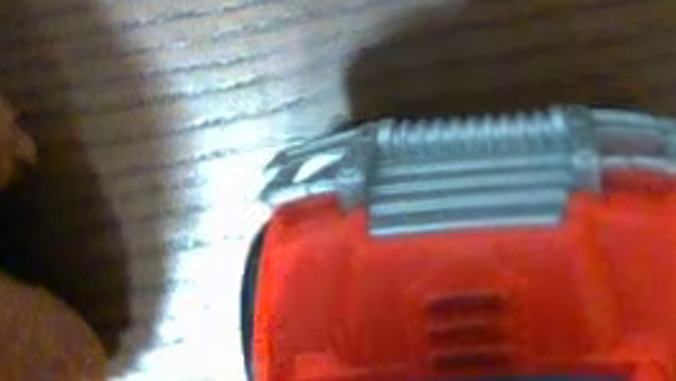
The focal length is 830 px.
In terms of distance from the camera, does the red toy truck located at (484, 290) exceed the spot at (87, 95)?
no
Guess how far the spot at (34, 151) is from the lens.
Roughly 14.4 cm from the viewpoint.
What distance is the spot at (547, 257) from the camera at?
Its depth is about 8.7 cm.
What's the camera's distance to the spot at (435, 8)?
The camera is 12.0 cm from the spot at (435, 8).
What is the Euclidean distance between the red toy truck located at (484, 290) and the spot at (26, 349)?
My estimate is 7.5 cm.
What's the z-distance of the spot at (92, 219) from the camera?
14.6 cm or so.
